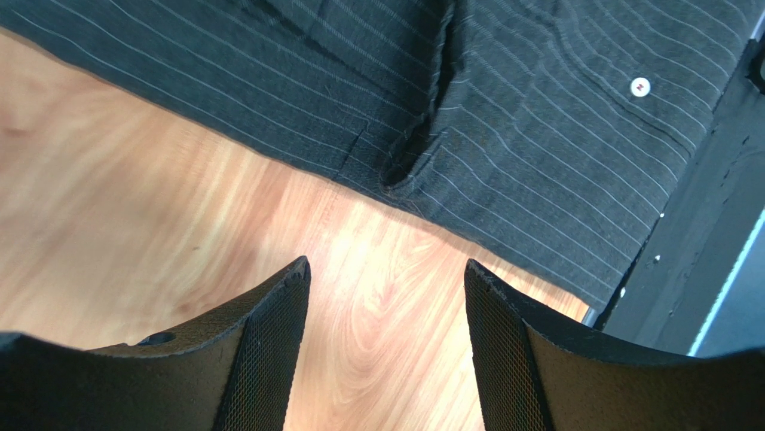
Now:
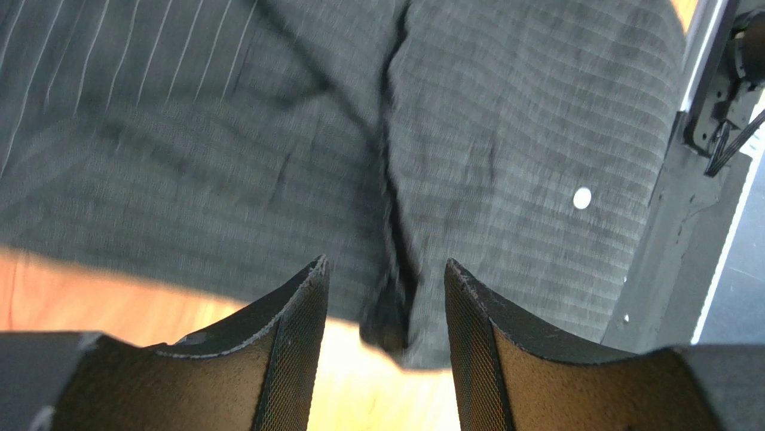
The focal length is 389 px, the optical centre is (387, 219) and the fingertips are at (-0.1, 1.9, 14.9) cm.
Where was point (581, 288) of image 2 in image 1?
[617, 196]
